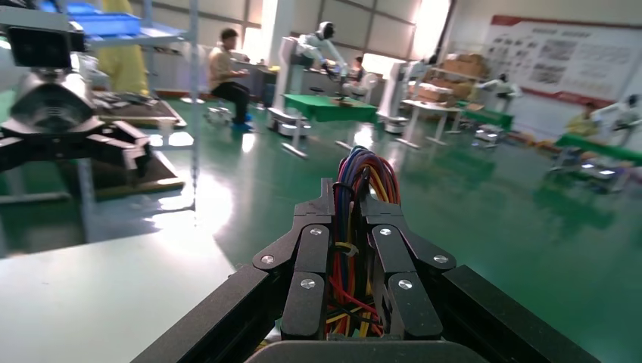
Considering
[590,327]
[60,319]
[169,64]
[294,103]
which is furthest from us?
[169,64]

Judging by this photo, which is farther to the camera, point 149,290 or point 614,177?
point 614,177

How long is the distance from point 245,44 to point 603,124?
668.5cm

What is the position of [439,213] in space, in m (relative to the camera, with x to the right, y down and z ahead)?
(1.214, 0.295, 3.456)

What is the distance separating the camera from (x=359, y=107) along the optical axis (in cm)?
422.7

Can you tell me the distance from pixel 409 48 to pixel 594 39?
3.612 meters

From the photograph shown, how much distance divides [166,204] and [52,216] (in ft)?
3.071

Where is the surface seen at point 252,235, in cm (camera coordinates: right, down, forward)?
(-51.2, 36.1, 237.9)

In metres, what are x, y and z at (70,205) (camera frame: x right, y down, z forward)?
(-1.714, 0.134, 2.218)

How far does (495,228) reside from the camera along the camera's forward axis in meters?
3.321

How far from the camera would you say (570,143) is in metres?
5.834

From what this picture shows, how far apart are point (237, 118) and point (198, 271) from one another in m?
4.303

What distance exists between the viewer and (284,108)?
483.4cm

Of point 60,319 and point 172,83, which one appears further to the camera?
point 172,83

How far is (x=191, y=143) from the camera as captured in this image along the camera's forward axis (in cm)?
170.7

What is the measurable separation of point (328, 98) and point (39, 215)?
3.265m

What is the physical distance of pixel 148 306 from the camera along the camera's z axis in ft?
2.624

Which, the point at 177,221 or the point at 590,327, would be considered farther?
the point at 590,327

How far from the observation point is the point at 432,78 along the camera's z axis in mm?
8291

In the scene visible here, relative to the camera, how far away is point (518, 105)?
7253mm

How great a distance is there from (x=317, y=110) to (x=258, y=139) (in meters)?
1.047

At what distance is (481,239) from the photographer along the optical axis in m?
3.088

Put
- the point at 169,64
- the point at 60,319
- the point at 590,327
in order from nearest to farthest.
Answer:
the point at 60,319, the point at 590,327, the point at 169,64
